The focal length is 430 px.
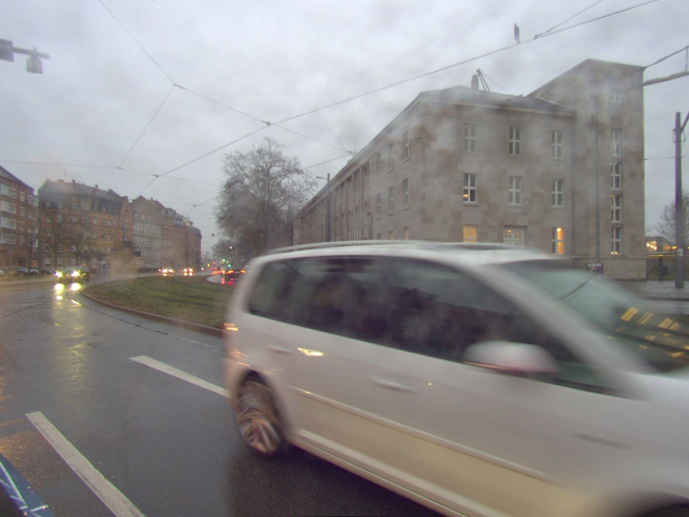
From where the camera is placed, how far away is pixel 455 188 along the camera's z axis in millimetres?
29774

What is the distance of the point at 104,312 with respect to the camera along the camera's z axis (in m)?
14.0

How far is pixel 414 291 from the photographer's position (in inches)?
100

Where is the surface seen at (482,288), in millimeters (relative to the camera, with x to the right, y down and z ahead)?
(687, 143, 2139)

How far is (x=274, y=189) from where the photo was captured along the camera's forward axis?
190 feet

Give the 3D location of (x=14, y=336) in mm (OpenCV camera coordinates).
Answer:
(-7031, 1612, 9187)

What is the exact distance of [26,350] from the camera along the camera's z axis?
7645mm

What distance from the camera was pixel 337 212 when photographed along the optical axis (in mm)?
55638

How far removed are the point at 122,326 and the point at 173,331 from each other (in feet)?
6.73

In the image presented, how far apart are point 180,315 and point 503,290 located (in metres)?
11.1

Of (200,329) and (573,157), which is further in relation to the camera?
(573,157)

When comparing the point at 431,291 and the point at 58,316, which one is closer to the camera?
the point at 431,291

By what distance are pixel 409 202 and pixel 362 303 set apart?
28.2m

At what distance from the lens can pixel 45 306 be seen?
16.8 m

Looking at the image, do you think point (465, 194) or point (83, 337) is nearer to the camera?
point (83, 337)

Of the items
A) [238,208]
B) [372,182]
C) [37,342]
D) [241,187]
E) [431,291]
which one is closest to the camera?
[431,291]

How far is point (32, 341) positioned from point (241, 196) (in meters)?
47.9

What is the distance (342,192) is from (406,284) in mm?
51695

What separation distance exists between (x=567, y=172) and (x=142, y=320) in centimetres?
3096

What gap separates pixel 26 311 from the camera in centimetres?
1487

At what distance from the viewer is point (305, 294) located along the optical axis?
328 centimetres

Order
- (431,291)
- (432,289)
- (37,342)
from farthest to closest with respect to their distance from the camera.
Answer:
1. (37,342)
2. (431,291)
3. (432,289)

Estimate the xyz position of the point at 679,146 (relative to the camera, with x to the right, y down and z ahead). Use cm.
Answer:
(1735, -561, 2218)
